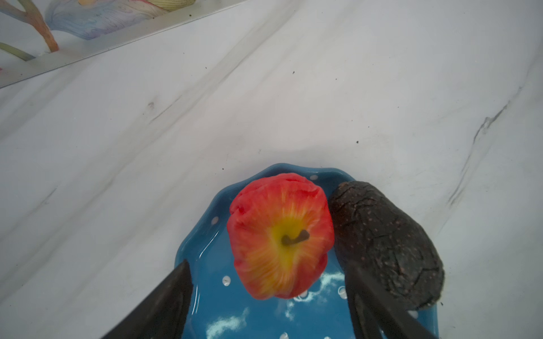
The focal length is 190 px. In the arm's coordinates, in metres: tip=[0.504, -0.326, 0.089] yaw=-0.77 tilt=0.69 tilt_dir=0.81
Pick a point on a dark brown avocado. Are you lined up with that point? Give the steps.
Dark brown avocado: pixel (388, 243)
Going straight down, the gripper lands at: (269, 272)
Error right in the image ≈ 0.067 m
Error up in the image ≈ 0.012 m
Image right, in the arm's axes = (cos(yaw), sin(yaw)) = (cos(-0.77), sin(-0.77)) = (0.718, -0.696)
Image up, in the arm's axes = (-sin(yaw), cos(yaw)) = (0.696, 0.718)
Move = error right × image right + error up × image up = 0.067 × (0.718, -0.696) + 0.012 × (0.696, 0.718) = (0.056, -0.038) m
Target = tip + move = (0.504, -0.326) + (0.056, -0.038) = (0.560, -0.364) m
Length of the move = √(0.056² + (-0.038)²) = 0.068 m
Lined up (within 0.02 m)? 0.068 ≥ 0.02, so no
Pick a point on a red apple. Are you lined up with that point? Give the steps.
Red apple: pixel (279, 234)
Going straight down, the gripper lands at: (269, 272)
Error right in the image ≈ 0.005 m
Error up in the image ≈ 0.018 m
Image right, in the arm's axes = (cos(yaw), sin(yaw)) = (cos(-0.77), sin(-0.77)) = (0.718, -0.696)
Image up, in the arm's axes = (-sin(yaw), cos(yaw)) = (0.696, 0.718)
Move = error right × image right + error up × image up = 0.005 × (0.718, -0.696) + 0.018 × (0.696, 0.718) = (0.016, 0.009) m
Target = tip + move = (0.504, -0.326) + (0.016, 0.009) = (0.520, -0.317) m
Length of the move = √(0.016² + 0.009²) = 0.018 m
Lined up (within 0.02 m)? 0.018 < 0.02, so yes
